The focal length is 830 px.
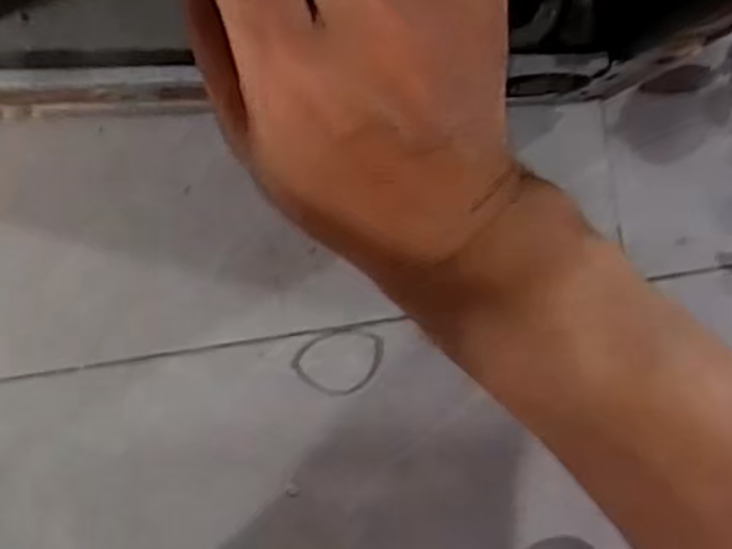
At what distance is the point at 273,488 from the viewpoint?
567 millimetres

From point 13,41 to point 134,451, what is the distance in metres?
0.290

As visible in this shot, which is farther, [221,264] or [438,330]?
[221,264]

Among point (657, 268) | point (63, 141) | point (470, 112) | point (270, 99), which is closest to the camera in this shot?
point (270, 99)

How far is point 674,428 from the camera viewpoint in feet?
0.743

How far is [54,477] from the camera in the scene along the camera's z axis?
0.548 m

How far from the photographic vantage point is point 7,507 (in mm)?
541

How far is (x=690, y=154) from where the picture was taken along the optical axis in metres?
0.619

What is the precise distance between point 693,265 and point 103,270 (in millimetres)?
418

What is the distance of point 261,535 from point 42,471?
0.517ft

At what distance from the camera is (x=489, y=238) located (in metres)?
0.246

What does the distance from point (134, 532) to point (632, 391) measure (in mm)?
423

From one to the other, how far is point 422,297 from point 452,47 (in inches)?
2.94

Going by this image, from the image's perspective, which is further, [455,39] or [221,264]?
[221,264]

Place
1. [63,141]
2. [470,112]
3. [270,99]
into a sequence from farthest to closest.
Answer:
[63,141]
[470,112]
[270,99]

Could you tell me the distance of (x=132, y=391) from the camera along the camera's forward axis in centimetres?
55.6

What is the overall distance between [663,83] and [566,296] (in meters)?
0.410

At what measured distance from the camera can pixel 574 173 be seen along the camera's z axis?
1.980ft

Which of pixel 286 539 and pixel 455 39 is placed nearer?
pixel 455 39

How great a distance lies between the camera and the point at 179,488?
22.03 inches

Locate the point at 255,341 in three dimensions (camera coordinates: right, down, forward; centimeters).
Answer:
(-7.7, 4.6, 57.0)

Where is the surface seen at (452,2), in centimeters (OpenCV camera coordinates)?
(2.0, -6.5, 20.6)

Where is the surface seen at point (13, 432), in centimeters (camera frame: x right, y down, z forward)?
(-24.2, 10.9, 54.5)
